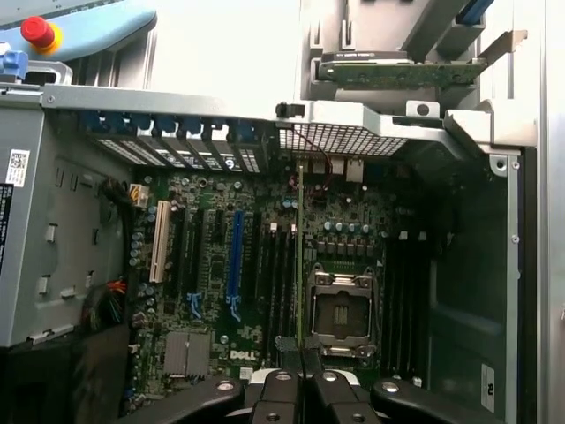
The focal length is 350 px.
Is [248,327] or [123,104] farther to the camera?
[248,327]

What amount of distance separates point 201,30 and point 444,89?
0.295 metres

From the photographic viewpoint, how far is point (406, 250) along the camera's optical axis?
1.214ft

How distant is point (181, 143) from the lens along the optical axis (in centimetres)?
28.7

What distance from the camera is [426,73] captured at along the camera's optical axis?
1.132 ft

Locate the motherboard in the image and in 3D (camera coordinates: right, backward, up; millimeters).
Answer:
(203, 291), at (-83, -371, -81)

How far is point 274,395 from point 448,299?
0.293 metres

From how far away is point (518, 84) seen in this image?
0.417 metres

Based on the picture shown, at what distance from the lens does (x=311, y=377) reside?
0.339ft

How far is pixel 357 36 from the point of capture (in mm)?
413

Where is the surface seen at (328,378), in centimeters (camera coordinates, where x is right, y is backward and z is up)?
(1.3, -9.9, -4.7)

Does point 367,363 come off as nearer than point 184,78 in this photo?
Yes

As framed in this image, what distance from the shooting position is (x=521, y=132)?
0.766ft

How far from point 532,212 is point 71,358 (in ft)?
1.114

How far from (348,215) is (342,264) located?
54mm

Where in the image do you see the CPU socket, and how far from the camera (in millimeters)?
[340,309], 365 millimeters

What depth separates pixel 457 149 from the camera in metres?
0.249

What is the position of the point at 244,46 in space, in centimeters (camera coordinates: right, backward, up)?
(-4.5, -42.0, 20.6)

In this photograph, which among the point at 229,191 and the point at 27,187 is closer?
the point at 27,187

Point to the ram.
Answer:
[299,246]
